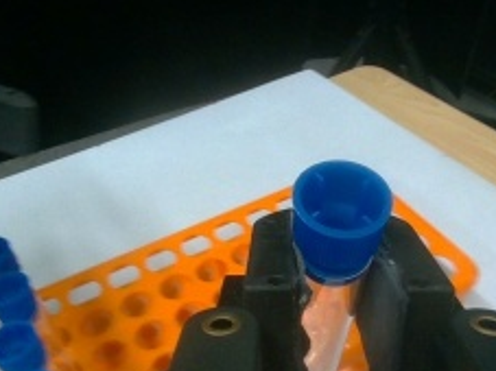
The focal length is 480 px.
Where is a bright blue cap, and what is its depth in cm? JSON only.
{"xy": [341, 197], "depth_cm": 7.0}
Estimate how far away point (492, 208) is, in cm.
37.5
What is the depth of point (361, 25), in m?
1.47
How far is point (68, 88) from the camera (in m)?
1.01
